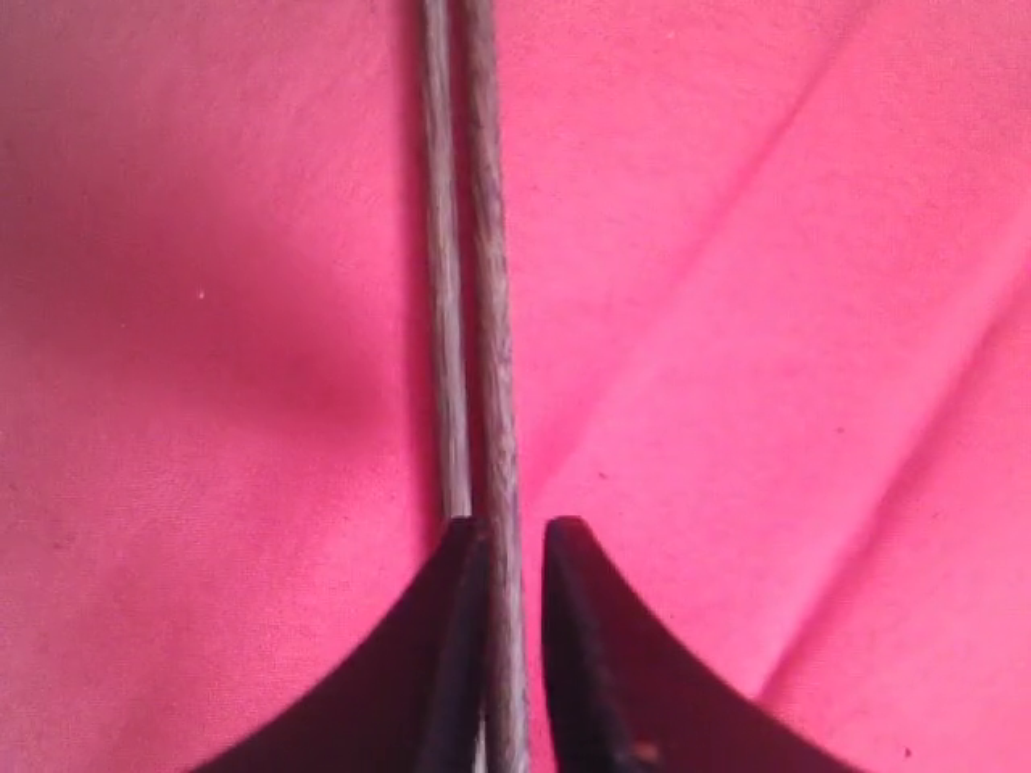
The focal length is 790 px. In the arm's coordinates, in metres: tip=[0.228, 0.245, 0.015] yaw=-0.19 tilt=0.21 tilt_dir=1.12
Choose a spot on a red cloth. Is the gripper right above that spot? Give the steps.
Red cloth: at (770, 202)
Spot straight below the gripper: (499, 509)
Error right in the picture: about 0.048 m
Error up in the picture: about 0.056 m
Picture right, in the arm's axes = (cos(yaw), sin(yaw)) = (cos(-0.19), sin(-0.19)) = (0.982, -0.189)
Picture up, in the arm's axes = (-sin(yaw), cos(yaw)) = (0.189, 0.982)
Move = error right * picture right + error up * picture up = 0.048 * (0.982, -0.189) + 0.056 * (0.189, 0.982) = (0.058, 0.046) m
Goal = tip + move = (0.228, 0.245) + (0.058, 0.046) = (0.286, 0.291) m
Length of the move = sqrt(0.058^2 + 0.046^2) = 0.074 m
Lined up (within 0.02 m)? 0.074 >= 0.02, so no
